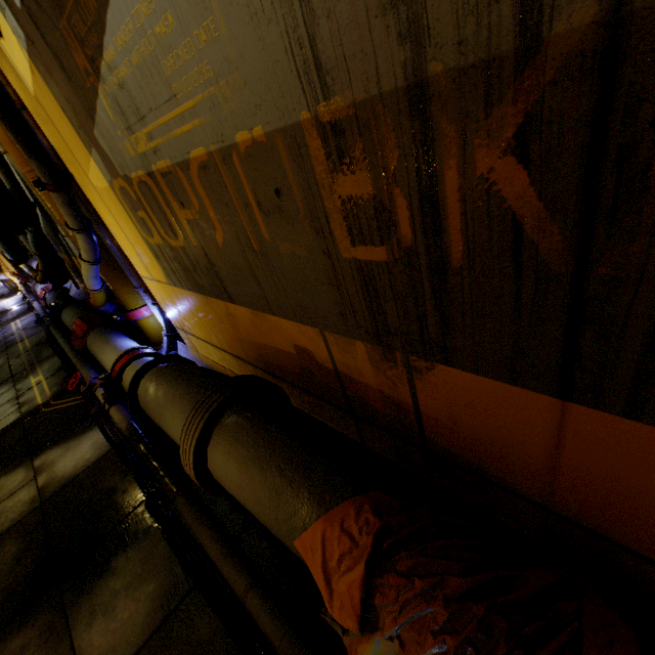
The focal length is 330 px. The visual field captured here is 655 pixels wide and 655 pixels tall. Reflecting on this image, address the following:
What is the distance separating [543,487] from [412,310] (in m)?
1.37

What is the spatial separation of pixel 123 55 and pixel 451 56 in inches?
92.0

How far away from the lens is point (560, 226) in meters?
1.14

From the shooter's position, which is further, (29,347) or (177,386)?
(29,347)

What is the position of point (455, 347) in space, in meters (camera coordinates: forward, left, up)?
(1.79, -0.70, -0.11)

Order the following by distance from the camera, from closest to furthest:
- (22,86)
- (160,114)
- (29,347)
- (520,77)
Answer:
(520,77) → (160,114) → (22,86) → (29,347)

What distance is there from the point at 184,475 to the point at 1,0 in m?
5.20

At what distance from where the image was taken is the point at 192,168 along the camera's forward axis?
248 cm

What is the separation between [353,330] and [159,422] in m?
2.19

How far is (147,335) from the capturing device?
7359 millimetres

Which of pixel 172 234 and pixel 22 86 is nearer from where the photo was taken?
pixel 172 234

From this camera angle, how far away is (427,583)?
150cm

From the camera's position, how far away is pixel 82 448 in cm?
545

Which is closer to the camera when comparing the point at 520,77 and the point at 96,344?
the point at 520,77

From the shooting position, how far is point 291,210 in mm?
2021

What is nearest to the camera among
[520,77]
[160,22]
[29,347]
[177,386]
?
[520,77]

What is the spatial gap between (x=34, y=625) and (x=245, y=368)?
335 centimetres

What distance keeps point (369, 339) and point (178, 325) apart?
4699 mm

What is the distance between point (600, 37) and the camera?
838 millimetres

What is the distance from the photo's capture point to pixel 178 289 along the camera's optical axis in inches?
180

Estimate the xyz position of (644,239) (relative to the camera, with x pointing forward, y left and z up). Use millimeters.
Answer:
(1014, -980, 271)

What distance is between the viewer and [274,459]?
6.80 ft

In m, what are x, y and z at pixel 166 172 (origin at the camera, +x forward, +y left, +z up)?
(2.79, 1.38, 1.32)
